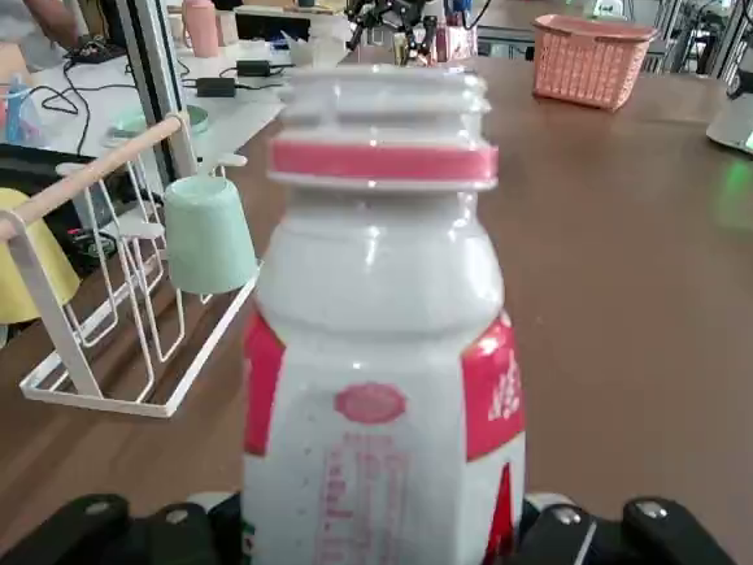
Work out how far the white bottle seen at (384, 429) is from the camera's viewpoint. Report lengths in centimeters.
7.8
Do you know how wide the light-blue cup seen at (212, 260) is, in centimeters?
6.3
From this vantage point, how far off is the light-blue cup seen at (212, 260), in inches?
16.5
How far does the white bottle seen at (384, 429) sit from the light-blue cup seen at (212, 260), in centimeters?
38.2
